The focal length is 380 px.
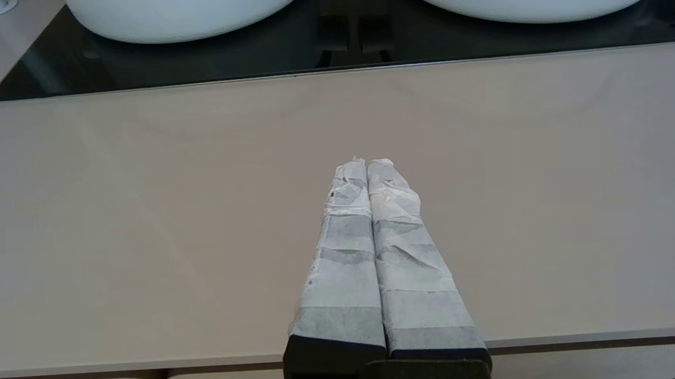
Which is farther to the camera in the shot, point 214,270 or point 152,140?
point 152,140

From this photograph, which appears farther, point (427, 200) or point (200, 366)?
point (427, 200)

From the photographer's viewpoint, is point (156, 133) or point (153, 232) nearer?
point (153, 232)

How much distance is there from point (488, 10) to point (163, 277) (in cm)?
39.9

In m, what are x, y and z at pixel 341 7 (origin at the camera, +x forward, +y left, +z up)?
(0.455, -0.004, 0.216)

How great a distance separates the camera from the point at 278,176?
0.301 metres

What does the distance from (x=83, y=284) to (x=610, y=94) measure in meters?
0.443

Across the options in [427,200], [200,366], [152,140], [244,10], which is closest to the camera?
[200,366]

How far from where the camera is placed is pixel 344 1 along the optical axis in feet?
1.522

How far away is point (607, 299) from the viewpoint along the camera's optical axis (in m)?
0.225

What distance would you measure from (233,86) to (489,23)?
281 millimetres

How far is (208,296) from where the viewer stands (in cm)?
24.2

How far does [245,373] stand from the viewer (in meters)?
0.216

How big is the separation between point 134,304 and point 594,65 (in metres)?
0.434

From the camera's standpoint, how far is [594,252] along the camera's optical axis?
9.61 inches

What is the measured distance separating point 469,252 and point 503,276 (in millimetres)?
25

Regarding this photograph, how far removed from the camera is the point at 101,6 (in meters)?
0.394

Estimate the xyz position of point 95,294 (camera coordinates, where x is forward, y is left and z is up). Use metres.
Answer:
(0.248, 0.160, -0.070)

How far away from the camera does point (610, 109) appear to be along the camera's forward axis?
322mm

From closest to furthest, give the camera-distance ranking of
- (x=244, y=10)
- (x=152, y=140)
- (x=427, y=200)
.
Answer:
(x=427, y=200) < (x=152, y=140) < (x=244, y=10)

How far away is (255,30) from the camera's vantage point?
435 mm

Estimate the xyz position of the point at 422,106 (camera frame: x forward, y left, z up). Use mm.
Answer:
(341, -76, 74)

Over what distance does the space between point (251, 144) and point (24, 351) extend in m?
0.205
